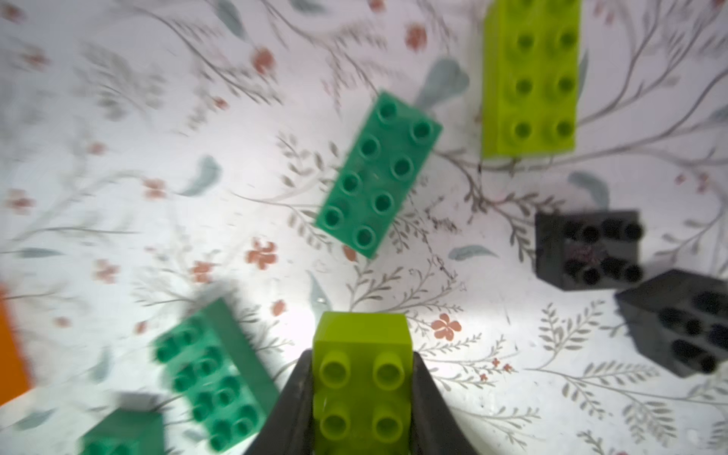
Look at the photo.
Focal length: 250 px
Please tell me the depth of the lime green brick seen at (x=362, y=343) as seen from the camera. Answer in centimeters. I'd estimate 7.8 cm.
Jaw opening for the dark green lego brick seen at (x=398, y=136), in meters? roughly 0.030 m
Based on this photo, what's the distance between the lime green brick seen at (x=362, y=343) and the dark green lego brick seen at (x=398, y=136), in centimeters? Looks like 7.9 cm.
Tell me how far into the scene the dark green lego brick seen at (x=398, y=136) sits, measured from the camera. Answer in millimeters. Its depth is about 111 mm.
